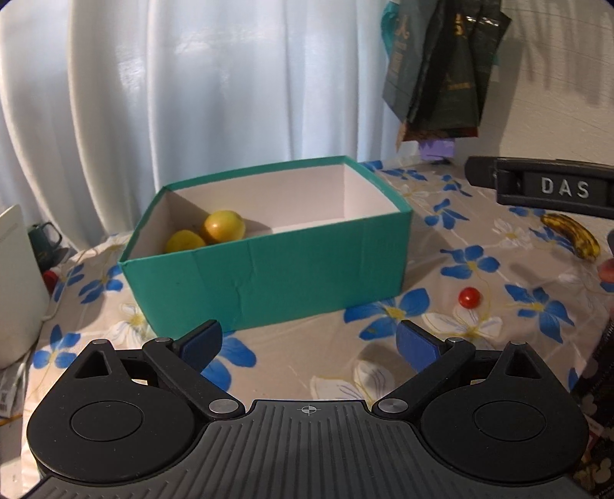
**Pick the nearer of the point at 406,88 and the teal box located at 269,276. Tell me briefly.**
the teal box located at 269,276

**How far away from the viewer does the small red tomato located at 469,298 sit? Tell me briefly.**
Roughly 28.7 centimeters.

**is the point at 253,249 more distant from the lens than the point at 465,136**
No.

